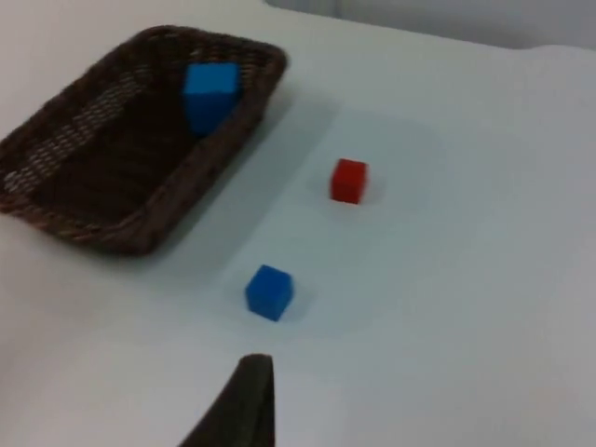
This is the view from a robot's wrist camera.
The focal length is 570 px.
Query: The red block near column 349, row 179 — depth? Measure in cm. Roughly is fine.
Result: 54 centimetres.
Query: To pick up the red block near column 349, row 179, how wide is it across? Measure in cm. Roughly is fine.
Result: 3 centimetres.
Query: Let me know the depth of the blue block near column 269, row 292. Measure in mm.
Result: 458 millimetres.
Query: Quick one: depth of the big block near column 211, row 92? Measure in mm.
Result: 573 millimetres.
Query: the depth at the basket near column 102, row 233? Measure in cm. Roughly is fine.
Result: 45 centimetres.
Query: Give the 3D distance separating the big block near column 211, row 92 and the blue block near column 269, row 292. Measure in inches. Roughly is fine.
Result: 9 inches.
